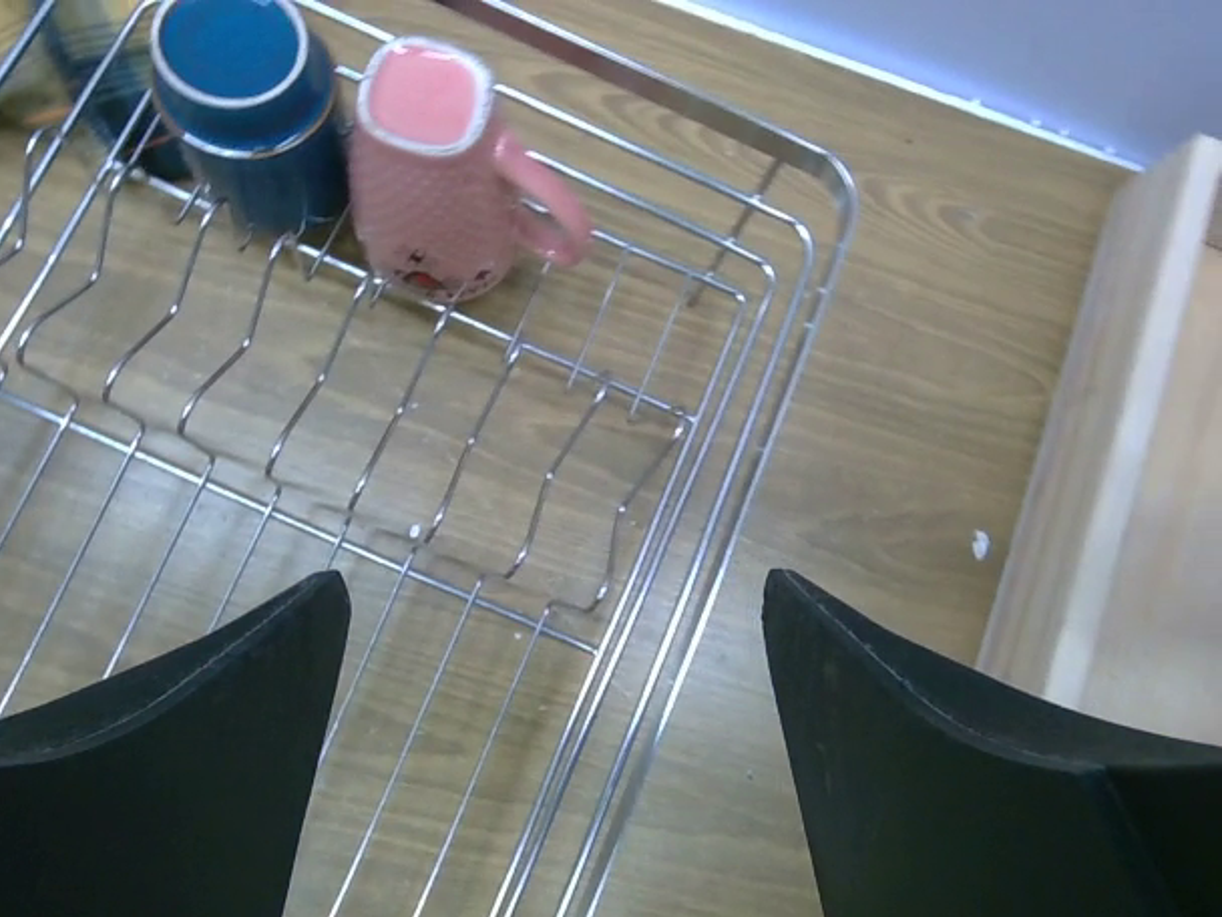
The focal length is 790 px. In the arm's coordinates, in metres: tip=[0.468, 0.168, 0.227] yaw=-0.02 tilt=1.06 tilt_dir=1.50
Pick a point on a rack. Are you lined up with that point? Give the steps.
Rack: pixel (191, 413)
Where the gripper would land if it went straight down: (526, 619)
Offset right in the image ~ -0.150 m
Offset up in the image ~ 0.092 m
Image right, in the arm's axes = (cos(yaw), sin(yaw)) = (cos(-0.02), sin(-0.02)) = (1.000, -0.020)
Image up, in the arm's axes = (-sin(yaw), cos(yaw)) = (0.020, 1.000)
Move = offset right * image right + offset up * image up = -0.150 * (1.000, -0.020) + 0.092 * (0.020, 1.000) = (-0.148, 0.095) m
New position = tip + move = (0.468, 0.168) + (-0.148, 0.095) = (0.320, 0.263) m
Distance to move = sqrt((-0.148)**2 + 0.095**2) = 0.176 m
Lined up (within 0.02 m)? 0.176 >= 0.02, so no
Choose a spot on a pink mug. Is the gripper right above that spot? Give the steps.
Pink mug: pixel (443, 175)
Where the gripper would land if it went straight down: (526, 619)
Offset right in the image ~ -0.031 m
Offset up in the image ~ 0.144 m
Image right, in the arm's axes = (cos(yaw), sin(yaw)) = (cos(-0.02), sin(-0.02)) = (1.000, -0.020)
Image up, in the arm's axes = (-sin(yaw), cos(yaw)) = (0.020, 1.000)
Move = offset right * image right + offset up * image up = -0.031 * (1.000, -0.020) + 0.144 * (0.020, 1.000) = (-0.028, 0.145) m
New position = tip + move = (0.468, 0.168) + (-0.028, 0.145) = (0.440, 0.313) m
Distance to move = sqrt((-0.028)**2 + 0.145**2) = 0.148 m
Lined up (within 0.02 m)? 0.148 >= 0.02, so no
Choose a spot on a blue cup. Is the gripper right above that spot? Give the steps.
Blue cup: pixel (246, 89)
Where the gripper would land if it went straight down: (526, 619)
Offset right in the image ~ -0.097 m
Offset up in the image ~ 0.173 m
Image right, in the arm's axes = (cos(yaw), sin(yaw)) = (cos(-0.02), sin(-0.02)) = (1.000, -0.020)
Image up, in the arm's axes = (-sin(yaw), cos(yaw)) = (0.020, 1.000)
Move = offset right * image right + offset up * image up = -0.097 * (1.000, -0.020) + 0.173 * (0.020, 1.000) = (-0.094, 0.175) m
New position = tip + move = (0.468, 0.168) + (-0.094, 0.175) = (0.374, 0.343) m
Distance to move = sqrt((-0.094)**2 + 0.175**2) = 0.199 m
Lined up (within 0.02 m)? 0.199 >= 0.02, so no
